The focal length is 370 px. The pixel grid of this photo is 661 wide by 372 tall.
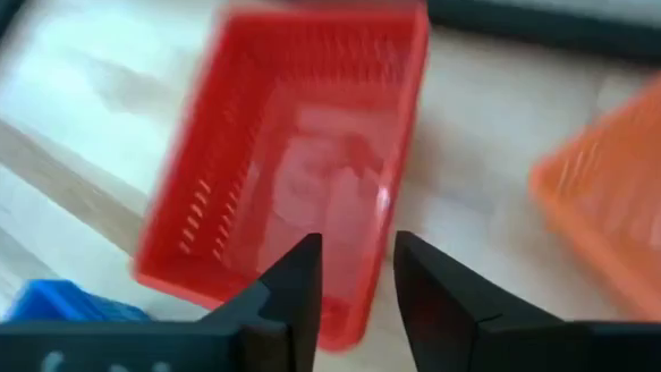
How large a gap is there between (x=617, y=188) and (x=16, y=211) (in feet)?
1.41

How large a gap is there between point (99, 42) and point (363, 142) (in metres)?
0.29

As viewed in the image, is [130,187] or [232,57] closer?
[232,57]

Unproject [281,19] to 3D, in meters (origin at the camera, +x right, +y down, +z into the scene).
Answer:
(-0.026, -0.089, 0.197)

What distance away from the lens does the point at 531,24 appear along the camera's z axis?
21.8cm

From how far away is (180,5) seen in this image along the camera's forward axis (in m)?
0.33

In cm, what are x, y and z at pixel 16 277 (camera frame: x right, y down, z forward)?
(-24.8, 7.2, 28.3)

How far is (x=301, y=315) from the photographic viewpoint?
0.215 feet

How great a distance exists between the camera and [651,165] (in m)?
0.19

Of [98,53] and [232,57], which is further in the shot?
[98,53]

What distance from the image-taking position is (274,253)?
22.6 centimetres

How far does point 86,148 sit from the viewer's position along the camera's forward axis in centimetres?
30.5

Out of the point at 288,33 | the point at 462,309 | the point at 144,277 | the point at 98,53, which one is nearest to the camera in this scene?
the point at 462,309

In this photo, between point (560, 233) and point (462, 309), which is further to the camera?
point (560, 233)

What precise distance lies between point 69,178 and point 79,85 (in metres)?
0.09

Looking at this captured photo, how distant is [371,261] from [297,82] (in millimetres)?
145

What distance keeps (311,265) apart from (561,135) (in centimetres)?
18.8

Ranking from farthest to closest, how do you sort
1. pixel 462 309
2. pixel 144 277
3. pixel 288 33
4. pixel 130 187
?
pixel 130 187 > pixel 288 33 > pixel 144 277 > pixel 462 309

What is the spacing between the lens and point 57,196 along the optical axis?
297 millimetres

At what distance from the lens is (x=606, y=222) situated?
0.612 ft

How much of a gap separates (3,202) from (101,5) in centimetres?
20.8

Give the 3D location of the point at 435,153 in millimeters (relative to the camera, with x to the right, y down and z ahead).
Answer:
(63, -19, 221)

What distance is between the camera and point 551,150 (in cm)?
20.5
